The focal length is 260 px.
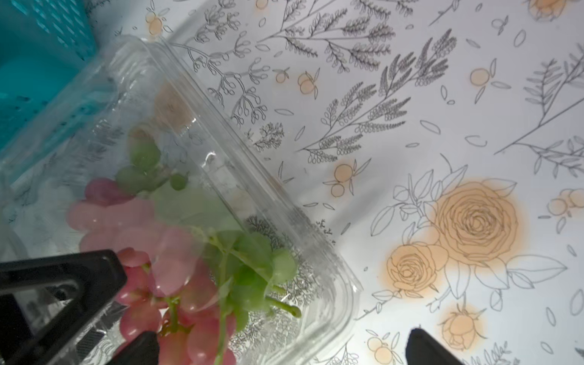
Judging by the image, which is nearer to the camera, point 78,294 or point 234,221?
point 78,294

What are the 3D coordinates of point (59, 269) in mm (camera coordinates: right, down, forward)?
(-88, 31, 90)

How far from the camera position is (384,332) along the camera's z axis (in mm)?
154

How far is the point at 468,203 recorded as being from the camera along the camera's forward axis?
15.0cm

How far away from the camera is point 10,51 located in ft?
0.452

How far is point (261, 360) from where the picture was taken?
17.0 centimetres

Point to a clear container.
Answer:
(321, 253)

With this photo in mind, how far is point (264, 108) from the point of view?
184 mm

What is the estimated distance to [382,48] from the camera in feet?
0.552

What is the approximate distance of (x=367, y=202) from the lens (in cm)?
16.2

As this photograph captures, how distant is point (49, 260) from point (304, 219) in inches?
5.05

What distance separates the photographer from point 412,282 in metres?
0.153

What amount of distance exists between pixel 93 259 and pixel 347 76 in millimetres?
166

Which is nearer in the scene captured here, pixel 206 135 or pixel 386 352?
pixel 386 352

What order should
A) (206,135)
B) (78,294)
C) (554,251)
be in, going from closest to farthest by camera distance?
(78,294) < (554,251) < (206,135)

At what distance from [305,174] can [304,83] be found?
58 mm

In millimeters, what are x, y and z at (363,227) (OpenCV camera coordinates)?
(44, 27, 162)

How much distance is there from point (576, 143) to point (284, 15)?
0.600 ft
